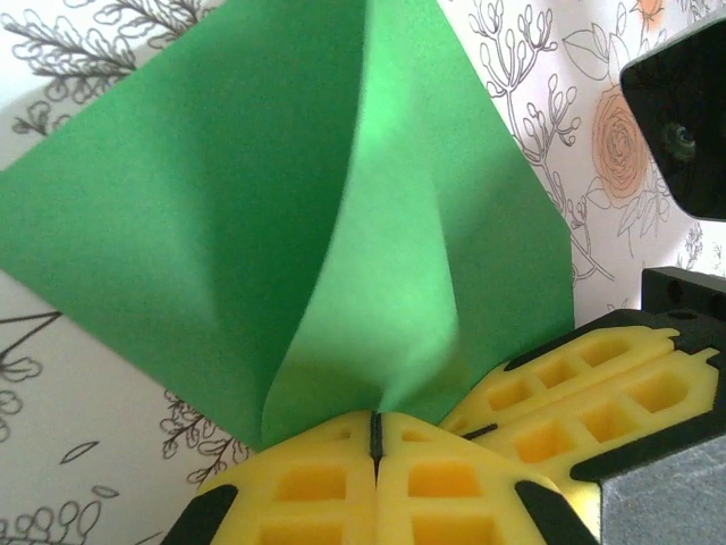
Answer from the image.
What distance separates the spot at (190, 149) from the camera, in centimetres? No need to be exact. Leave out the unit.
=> 7
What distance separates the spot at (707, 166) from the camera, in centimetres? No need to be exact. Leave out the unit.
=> 10
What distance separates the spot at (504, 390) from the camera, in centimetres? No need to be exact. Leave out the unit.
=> 11
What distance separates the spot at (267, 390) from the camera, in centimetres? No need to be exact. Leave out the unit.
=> 8
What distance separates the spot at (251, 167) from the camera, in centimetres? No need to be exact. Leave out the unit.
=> 7
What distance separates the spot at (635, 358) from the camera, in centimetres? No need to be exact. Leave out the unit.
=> 9
